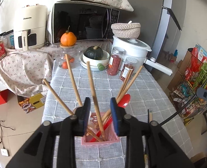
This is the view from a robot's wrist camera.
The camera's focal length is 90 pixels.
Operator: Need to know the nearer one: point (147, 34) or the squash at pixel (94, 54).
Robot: That would be the squash at pixel (94, 54).
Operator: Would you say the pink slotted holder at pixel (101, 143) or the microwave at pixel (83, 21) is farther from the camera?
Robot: It would be the microwave.
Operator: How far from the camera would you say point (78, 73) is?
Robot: The camera is 17.2 inches from point (78, 73).
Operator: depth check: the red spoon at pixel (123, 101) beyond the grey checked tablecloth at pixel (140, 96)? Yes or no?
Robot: No.
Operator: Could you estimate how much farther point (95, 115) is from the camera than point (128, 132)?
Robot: Looks like 5.0 inches.
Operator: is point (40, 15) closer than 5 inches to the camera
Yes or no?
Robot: No.
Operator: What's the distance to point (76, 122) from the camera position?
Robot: The camera is 3.0 inches from point (76, 122).
